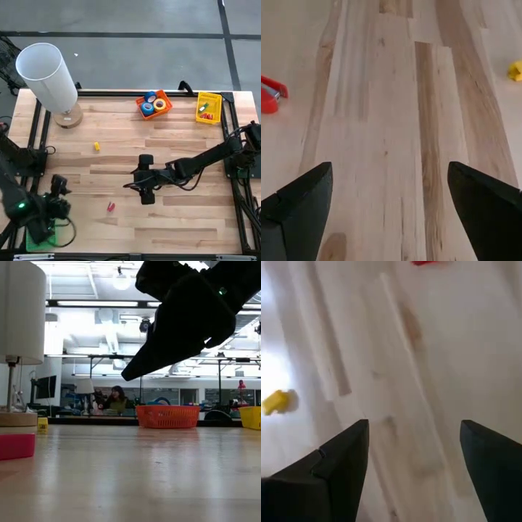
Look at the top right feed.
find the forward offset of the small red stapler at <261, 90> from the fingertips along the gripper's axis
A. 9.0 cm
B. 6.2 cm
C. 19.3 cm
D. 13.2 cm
A. 9.0 cm
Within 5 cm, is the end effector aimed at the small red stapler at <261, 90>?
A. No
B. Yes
A. No
